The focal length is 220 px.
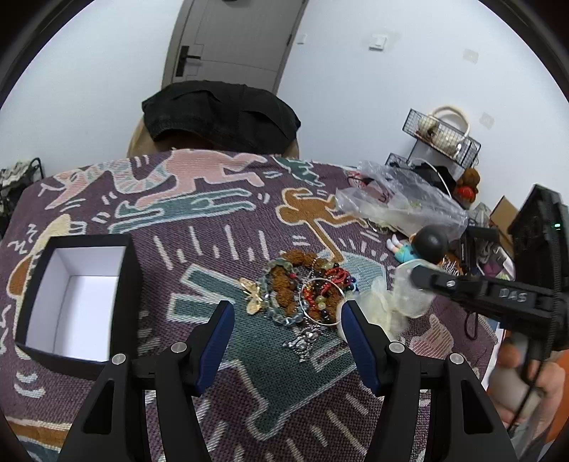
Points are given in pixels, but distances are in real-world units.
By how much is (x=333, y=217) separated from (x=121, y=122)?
5.227 ft

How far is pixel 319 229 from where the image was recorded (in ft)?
1.123

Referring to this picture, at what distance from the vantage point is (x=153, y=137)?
42.5cm

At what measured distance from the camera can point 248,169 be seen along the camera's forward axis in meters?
0.432

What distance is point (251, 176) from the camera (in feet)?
1.369

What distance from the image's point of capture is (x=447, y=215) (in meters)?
0.340

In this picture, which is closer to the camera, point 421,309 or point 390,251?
point 421,309

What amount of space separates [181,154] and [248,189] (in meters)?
0.155

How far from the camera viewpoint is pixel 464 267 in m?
0.337

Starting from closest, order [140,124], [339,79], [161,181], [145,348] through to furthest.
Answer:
[145,348] < [161,181] < [140,124] < [339,79]

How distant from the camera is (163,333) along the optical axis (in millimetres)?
162

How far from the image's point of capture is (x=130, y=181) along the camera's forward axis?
1.001 ft

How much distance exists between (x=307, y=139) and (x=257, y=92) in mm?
770

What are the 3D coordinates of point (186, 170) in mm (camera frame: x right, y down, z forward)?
(-187, -145, 362)

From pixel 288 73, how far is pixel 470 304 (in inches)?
69.93

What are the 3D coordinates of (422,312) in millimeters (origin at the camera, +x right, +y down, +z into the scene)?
(123, 59, 164)

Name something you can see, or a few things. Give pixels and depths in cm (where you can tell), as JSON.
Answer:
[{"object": "patterned cloth", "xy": [249, 220], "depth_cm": 31.1}, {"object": "silver charm", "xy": [304, 341], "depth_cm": 19.1}, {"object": "sheer pouch", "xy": [409, 295], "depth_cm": 16.8}, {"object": "open box", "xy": [76, 299]}, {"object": "gold butterfly", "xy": [253, 294], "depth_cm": 21.7}]

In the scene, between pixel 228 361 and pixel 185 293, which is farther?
pixel 185 293
